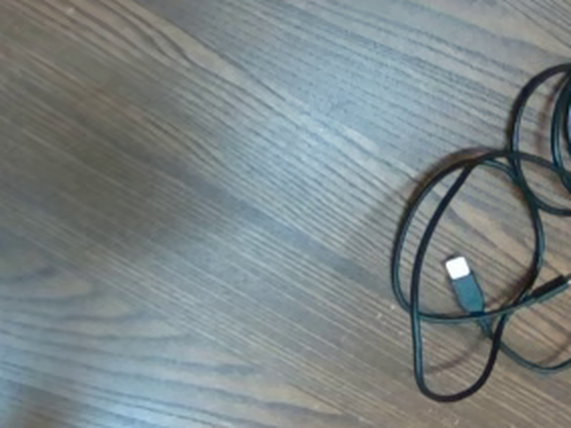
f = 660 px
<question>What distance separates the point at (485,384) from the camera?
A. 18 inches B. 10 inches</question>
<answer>A</answer>
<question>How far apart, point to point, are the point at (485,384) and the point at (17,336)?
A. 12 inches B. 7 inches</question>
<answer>A</answer>
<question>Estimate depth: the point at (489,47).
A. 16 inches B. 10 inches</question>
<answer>A</answer>
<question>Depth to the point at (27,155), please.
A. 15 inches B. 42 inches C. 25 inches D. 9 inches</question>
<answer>A</answer>
